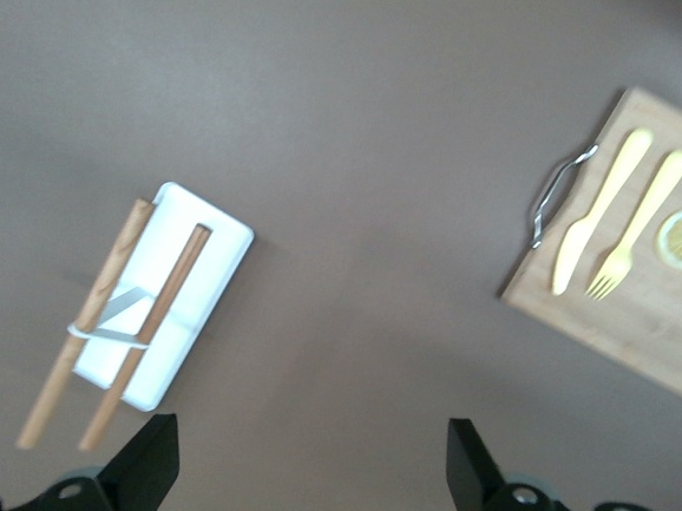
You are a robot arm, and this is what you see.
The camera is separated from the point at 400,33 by 44.4 cm.
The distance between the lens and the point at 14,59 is 45.5 cm.
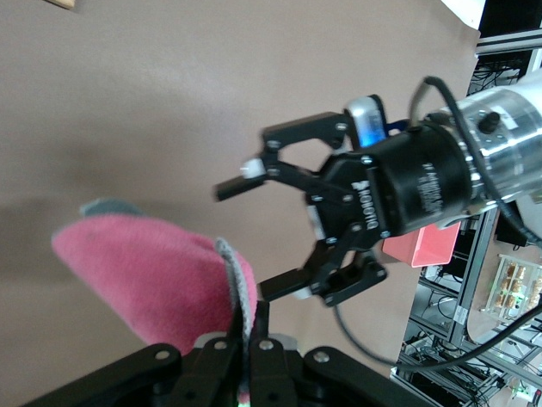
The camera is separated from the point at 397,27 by 77.8 cm.
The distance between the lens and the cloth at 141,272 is 18.8 cm.
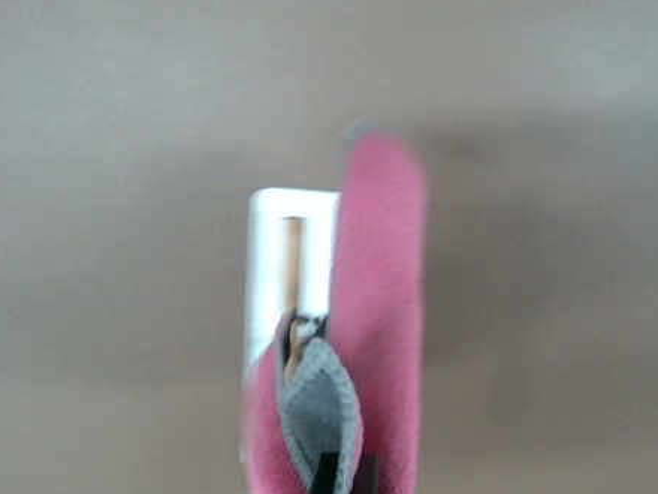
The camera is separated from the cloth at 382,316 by 17.5 cm.
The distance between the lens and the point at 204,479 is 50.5 cm.
